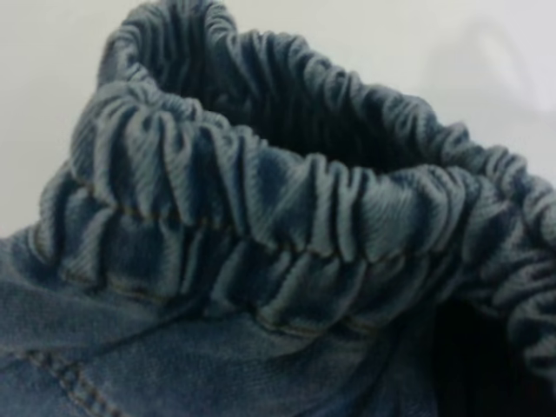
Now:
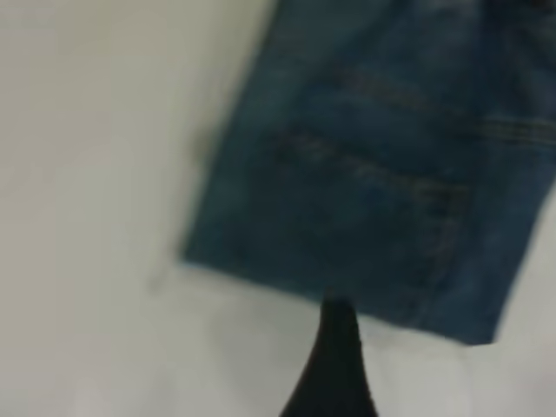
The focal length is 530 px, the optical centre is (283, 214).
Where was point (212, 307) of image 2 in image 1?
out of view
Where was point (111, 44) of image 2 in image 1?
out of view
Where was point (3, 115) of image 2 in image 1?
out of view
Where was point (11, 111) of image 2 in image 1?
out of view
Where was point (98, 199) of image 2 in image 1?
out of view
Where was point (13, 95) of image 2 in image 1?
out of view
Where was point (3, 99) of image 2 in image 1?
out of view
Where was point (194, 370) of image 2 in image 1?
out of view
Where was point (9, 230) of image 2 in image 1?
out of view
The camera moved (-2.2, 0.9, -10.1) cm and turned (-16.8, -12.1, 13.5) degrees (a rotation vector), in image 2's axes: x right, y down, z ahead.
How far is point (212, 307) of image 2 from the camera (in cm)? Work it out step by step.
Same point in image 1: out of view, so can't triangulate
Depth ≈ 31.9 cm
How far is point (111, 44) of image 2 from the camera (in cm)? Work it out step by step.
Same point in image 1: out of view, so can't triangulate
Depth ≈ 32.5 cm
